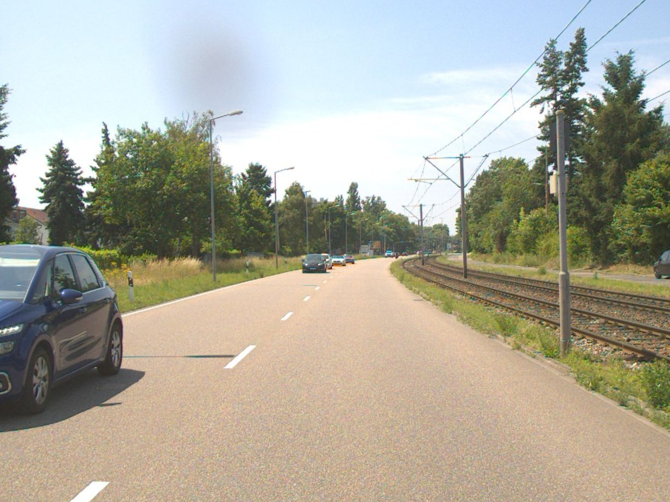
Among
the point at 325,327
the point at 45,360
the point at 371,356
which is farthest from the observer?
the point at 325,327

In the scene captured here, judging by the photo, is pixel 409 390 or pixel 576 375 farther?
pixel 576 375

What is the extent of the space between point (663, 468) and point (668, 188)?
160 feet

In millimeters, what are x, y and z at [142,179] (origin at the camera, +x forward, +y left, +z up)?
(64256, 13925, 4938)

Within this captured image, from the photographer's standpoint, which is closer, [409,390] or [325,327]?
[409,390]

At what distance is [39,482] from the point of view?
5.99m

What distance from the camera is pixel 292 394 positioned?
9.55 metres

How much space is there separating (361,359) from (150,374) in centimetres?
322

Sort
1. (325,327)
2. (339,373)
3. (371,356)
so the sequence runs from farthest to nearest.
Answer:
(325,327), (371,356), (339,373)

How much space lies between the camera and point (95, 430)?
25.4ft

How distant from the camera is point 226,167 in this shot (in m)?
77.5

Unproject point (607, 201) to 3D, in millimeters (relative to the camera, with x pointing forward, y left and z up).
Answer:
(59851, -18829, 3258)

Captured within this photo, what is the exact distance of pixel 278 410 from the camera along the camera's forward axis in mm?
8623

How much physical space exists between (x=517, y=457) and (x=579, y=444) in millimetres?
775

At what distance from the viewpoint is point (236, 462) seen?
21.2 feet

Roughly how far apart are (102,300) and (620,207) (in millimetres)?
52188

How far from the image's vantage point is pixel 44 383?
906cm

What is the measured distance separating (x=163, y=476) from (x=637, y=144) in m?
59.8

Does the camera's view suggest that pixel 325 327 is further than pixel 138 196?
No

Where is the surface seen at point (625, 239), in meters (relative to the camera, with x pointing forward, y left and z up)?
(56.98, -19.16, 0.69)

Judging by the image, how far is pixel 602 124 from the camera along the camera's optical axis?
62325mm

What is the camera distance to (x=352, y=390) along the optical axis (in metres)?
9.78

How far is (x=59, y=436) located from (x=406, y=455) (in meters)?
3.02
